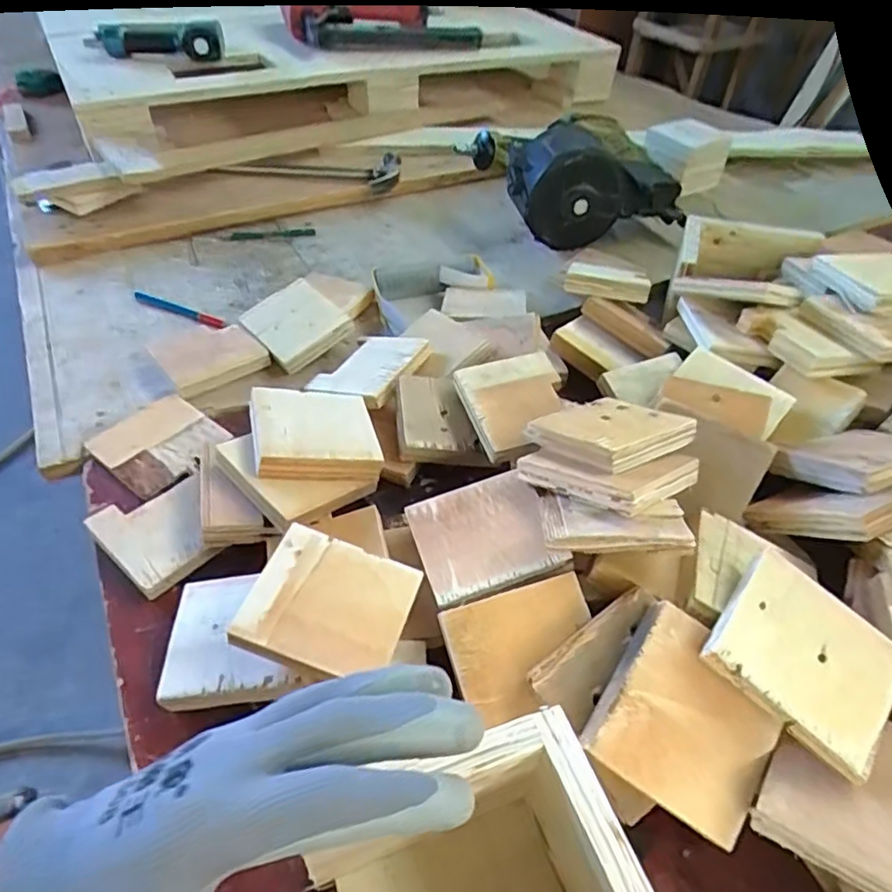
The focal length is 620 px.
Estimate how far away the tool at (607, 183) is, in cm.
79.7
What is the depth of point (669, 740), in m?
0.322
